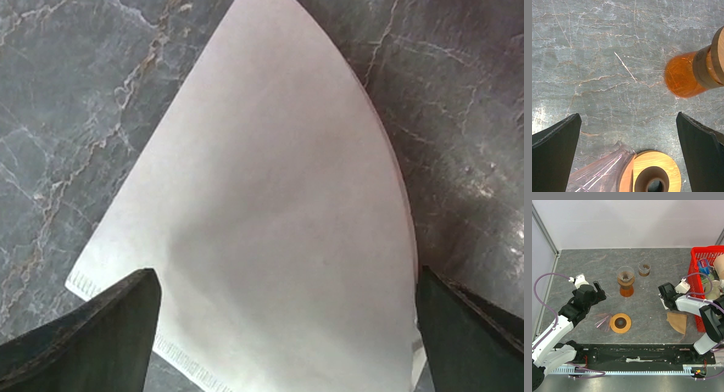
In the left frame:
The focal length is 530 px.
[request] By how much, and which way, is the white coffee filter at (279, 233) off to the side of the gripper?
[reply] 0.2cm to the left
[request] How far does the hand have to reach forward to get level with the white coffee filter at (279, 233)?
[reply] 1.6cm
